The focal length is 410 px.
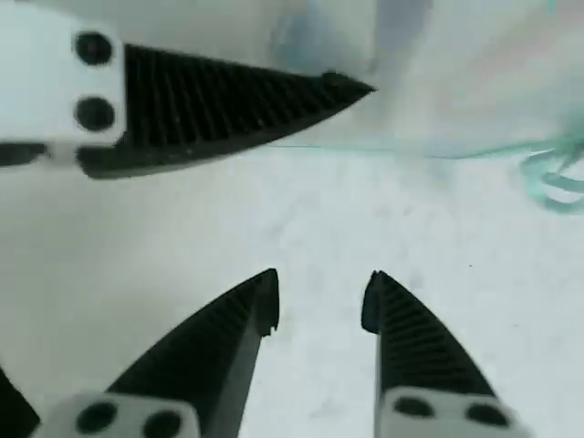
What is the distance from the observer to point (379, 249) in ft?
0.759

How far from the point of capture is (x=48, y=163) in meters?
0.203

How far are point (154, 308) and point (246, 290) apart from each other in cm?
11.2

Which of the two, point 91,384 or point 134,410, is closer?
point 134,410

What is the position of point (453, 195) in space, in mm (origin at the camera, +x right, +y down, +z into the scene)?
(86, -14, 236)

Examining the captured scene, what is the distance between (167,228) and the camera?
0.213 m

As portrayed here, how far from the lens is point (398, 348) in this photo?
3.81 inches

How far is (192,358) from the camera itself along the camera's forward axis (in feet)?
0.309

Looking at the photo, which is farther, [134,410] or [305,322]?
[305,322]

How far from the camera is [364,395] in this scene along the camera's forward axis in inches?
9.29

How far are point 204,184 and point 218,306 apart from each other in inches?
4.42

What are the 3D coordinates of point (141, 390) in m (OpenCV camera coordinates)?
(-0.033, 0.034, 0.083)

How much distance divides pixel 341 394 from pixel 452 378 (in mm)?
162

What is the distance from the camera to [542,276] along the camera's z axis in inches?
9.83

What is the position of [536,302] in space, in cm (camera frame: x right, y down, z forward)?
(14.1, 5.0, 25.0)

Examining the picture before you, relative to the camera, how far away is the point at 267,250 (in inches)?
8.74

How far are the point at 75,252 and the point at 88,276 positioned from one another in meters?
0.014

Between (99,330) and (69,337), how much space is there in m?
0.014

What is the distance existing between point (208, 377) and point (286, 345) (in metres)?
0.144

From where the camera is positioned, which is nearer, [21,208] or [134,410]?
[134,410]

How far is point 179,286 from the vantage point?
8.49 inches
